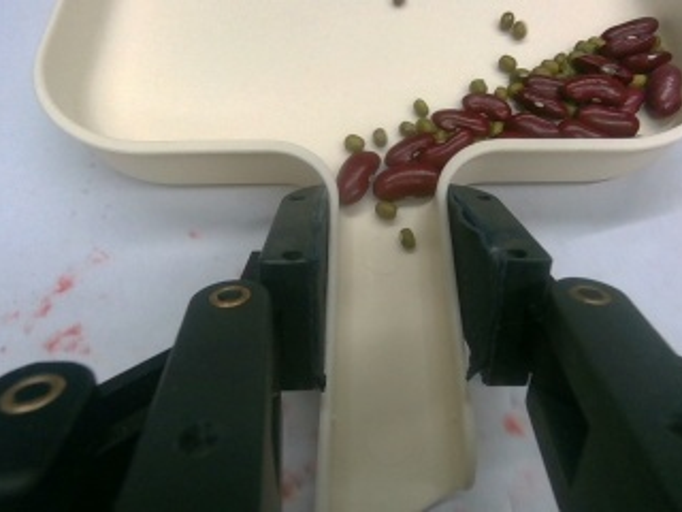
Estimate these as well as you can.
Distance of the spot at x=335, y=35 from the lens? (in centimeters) ~13.9 centimeters.
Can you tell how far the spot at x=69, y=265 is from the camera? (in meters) ~0.120 meters.
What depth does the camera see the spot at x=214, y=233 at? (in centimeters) ~12.1 centimeters.
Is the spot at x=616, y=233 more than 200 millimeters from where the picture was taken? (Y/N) N.
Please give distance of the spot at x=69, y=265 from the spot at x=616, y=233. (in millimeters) ~140 millimeters.
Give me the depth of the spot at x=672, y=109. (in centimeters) ~10.7 centimeters.
